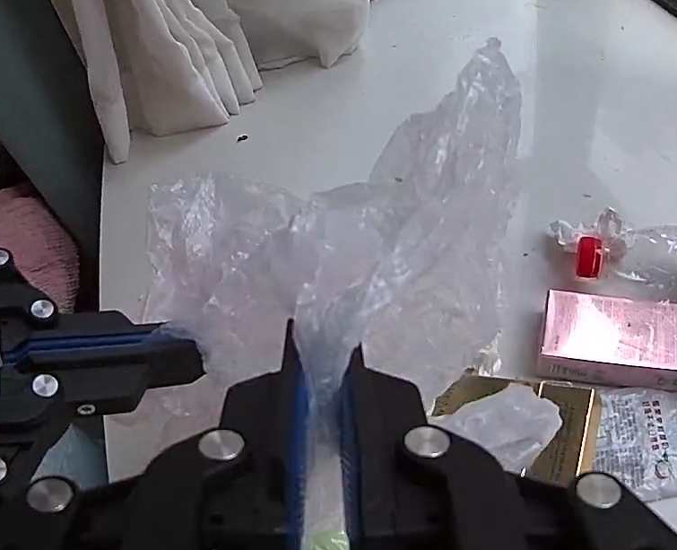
**Which is the more faraway one, point (155, 48) or point (209, 536)?
A: point (155, 48)
B: point (209, 536)**
A

**Which is the more faraway one, point (630, 535) or point (192, 336)?
A: point (630, 535)
B: point (192, 336)**
B

**Which is the more faraway one, point (184, 527) or point (150, 336)?
A: point (184, 527)
B: point (150, 336)**
B

**Estimate depth: point (499, 373).
A: 28 cm
B: 55 cm
C: 39 cm
D: 20 cm**
C

**From point (499, 373), how far is point (150, 336)?
A: 30 cm
B: 45 cm**
A

